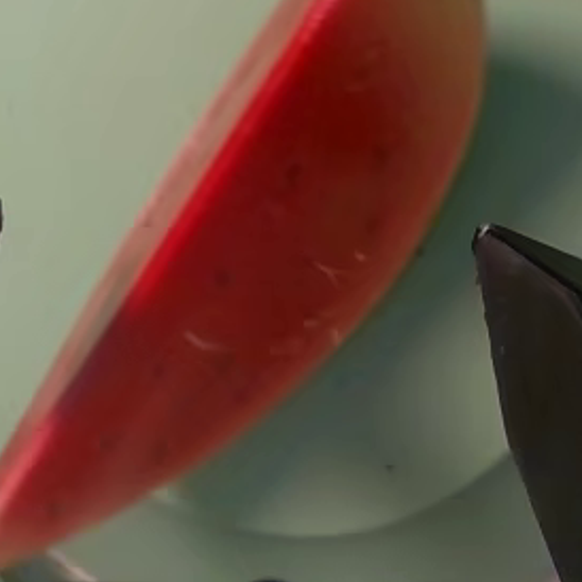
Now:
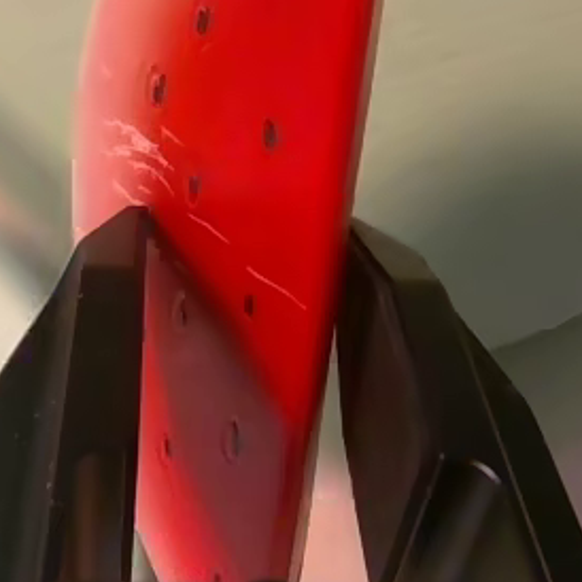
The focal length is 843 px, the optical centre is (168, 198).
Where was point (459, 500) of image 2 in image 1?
on the gripper
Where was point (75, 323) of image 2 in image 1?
on the gripper
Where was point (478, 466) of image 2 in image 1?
on the gripper
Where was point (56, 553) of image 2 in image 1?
on the gripper
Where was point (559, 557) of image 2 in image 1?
on the gripper
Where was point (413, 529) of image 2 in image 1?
on the gripper
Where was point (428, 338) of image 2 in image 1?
on the gripper
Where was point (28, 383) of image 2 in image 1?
on the gripper
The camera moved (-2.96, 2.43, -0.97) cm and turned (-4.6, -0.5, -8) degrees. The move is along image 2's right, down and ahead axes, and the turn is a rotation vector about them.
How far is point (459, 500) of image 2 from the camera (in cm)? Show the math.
Match in image 1: it moves with the camera, so can't triangulate
Depth by eye ≈ 8.2 cm
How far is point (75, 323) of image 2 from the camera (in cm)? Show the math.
Match in image 1: it moves with the camera, so can't triangulate
Depth by eye ≈ 9.4 cm
